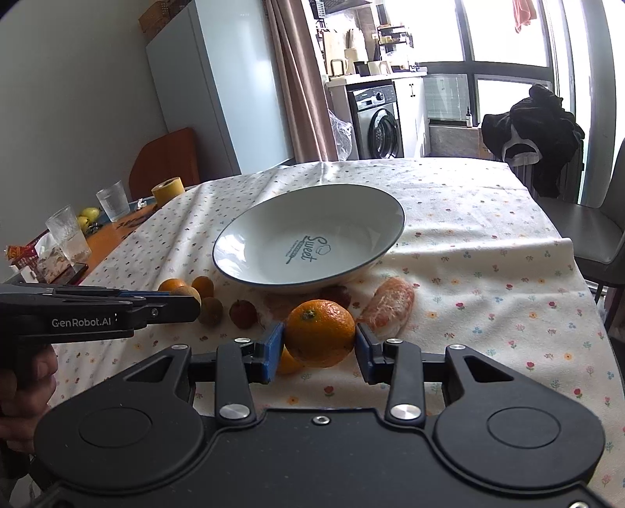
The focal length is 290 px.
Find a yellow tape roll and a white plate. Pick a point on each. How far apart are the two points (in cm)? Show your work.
Yellow tape roll: pixel (167, 189), depth ≈ 61.9 cm
White plate: pixel (250, 250), depth ≈ 33.7 cm
Difference across the image ≈ 32.4 cm
Depth difference = 61.9 − 33.7 = 28.2 cm
Distance = √(difference across the image² + depth difference²) = √(32.4² + 28.2²) = 43.0 cm
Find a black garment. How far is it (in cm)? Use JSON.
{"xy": [534, 129], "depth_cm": 80.9}
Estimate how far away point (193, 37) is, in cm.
83.1
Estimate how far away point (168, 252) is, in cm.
41.0
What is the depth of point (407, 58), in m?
2.162
